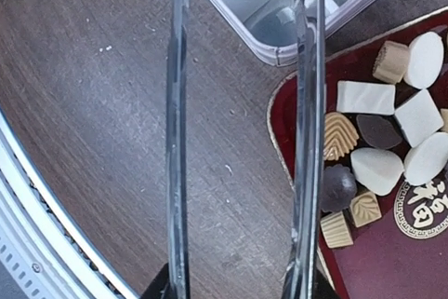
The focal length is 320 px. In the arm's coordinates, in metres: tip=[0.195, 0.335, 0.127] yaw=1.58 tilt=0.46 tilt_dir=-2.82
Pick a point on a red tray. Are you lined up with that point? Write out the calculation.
Red tray: pixel (403, 283)
Going straight down, the gripper lands at: (265, 192)
Gap right in the picture ≈ 0.106 m
Gap up in the picture ≈ -0.079 m
Picture right, in the arm's axes = (cos(yaw), sin(yaw)) = (cos(1.58), sin(1.58)) = (-0.009, 1.000)
Picture up, in the arm's axes = (-sin(yaw), cos(yaw)) = (-1.000, -0.009)
Move = gap right · picture right + gap up · picture up = 0.106 · (-0.009, 1.000) + (-0.079) · (-1.000, -0.009) = (0.078, 0.107) m
New position = tip + move = (0.195, 0.335) + (0.078, 0.107) = (0.273, 0.442) m
Distance to move = √(0.078² + 0.107²) = 0.132 m
Lined up (within 0.02 m)? 0.132 ≥ 0.02, so no
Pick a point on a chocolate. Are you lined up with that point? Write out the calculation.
Chocolate: pixel (379, 132)
Going straight down, the gripper lands at: (265, 192)
Gap right in the picture ≈ 0.072 m
Gap up in the picture ≈ 0.039 m
Picture right, in the arm's axes = (cos(yaw), sin(yaw)) = (cos(1.58), sin(1.58)) = (-0.009, 1.000)
Picture up, in the arm's axes = (-sin(yaw), cos(yaw)) = (-1.000, -0.009)
Move = gap right · picture right + gap up · picture up = 0.072 · (-0.009, 1.000) + 0.039 · (-1.000, -0.009) = (-0.040, 0.072) m
New position = tip + move = (0.195, 0.335) + (-0.040, 0.072) = (0.155, 0.407) m
Distance to move = √((-0.040)² + 0.072²) = 0.082 m
Lined up (within 0.02 m)? 0.082 ≥ 0.02, so no
